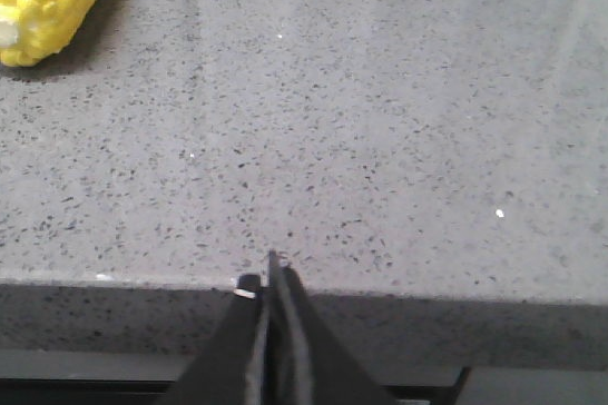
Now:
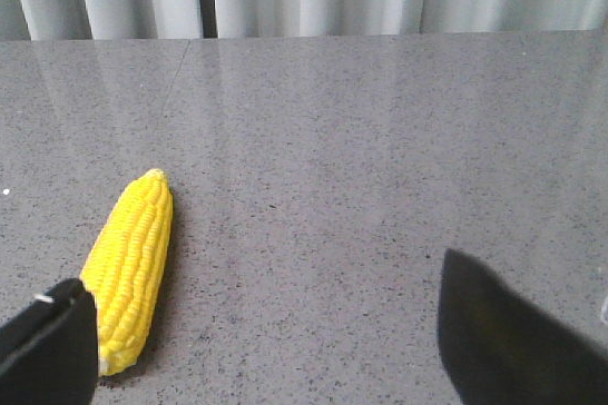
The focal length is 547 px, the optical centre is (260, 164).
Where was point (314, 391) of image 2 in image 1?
[286, 91]
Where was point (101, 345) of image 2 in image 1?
[10, 5]
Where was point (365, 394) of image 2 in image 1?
[350, 94]
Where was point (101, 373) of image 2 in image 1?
[12, 54]
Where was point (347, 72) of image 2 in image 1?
out of view
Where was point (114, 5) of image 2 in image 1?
out of view
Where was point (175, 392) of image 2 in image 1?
[110, 87]
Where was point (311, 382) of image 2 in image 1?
[283, 84]
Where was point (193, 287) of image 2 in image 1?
[141, 14]
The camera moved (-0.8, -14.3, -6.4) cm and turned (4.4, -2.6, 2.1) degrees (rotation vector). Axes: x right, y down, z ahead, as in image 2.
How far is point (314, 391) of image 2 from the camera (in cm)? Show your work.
In image 1: (286, 91)
Lens distortion: small
Without the rotation = (286, 91) rotated by (-4.4, 2.6, -2.1) degrees = (309, 132)
Parallax in y = 132 − 391 = -259 px
Pixels from centre = 132 − 164 = -32 px
Depth = (focal length × move down − pixels from centre × move ahead) / parallax = (547 × (-14.3) − (-32) × (-6.4)) / (-259) = (-7822.1 − 204.8) / (-259) = -8026.9 / (-259) = 31.0 cm
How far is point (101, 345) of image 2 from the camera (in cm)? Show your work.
In image 1: (10, 5)
Lens distortion: small
Without the rotation = (10, 5) rotated by (-4.4, 2.6, -2.1) degrees = (39, 61)
Parallax in y = 61 − 345 = -284 px
Pixels from centre = 61 − 164 = -103 px
Depth = (focal length × move down − pixels from centre × move ahead) / parallax = (547 × (-14.3) − (-103) × (-6.4)) / (-284) = (-7822.1 − 659.2) / (-284) = -8481.3 / (-284) = 29.9 cm
